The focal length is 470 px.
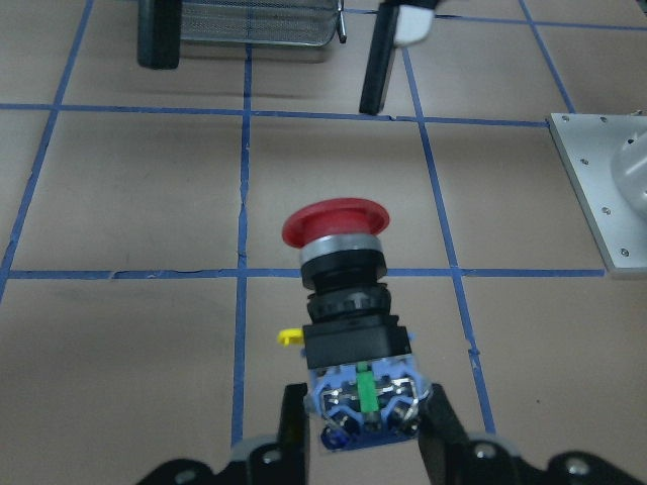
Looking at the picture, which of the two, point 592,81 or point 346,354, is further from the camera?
point 592,81

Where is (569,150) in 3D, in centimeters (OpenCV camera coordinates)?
(30.1, -11.8, 59.5)

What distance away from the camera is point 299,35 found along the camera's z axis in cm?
62.0

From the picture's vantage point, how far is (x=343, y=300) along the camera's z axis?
15.9cm

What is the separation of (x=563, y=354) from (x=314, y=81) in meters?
0.418

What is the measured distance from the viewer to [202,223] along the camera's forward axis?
480 millimetres

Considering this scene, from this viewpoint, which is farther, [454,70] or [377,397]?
[454,70]

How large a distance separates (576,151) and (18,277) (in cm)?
64.0

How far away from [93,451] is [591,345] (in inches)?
18.47

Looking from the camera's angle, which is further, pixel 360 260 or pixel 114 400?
pixel 114 400

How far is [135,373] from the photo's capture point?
407 mm

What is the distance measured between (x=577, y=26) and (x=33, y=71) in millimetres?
769

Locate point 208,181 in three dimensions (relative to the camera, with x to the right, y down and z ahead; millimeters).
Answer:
(-130, -66, 503)

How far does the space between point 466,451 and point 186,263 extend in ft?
1.262

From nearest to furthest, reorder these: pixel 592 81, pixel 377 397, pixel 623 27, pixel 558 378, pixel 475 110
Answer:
1. pixel 377 397
2. pixel 558 378
3. pixel 475 110
4. pixel 592 81
5. pixel 623 27

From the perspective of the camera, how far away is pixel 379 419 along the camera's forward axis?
5.60 inches

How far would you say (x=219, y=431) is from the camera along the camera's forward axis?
39.5 centimetres

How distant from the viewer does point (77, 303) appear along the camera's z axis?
1.399 feet

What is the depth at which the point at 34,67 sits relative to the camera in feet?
1.850

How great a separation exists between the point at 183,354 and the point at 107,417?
0.077m

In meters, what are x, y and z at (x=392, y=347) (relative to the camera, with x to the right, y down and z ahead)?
(0.019, 0.033, 0.149)

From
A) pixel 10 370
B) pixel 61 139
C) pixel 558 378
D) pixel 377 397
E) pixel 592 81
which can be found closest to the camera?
pixel 377 397

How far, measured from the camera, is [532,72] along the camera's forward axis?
2.164 ft
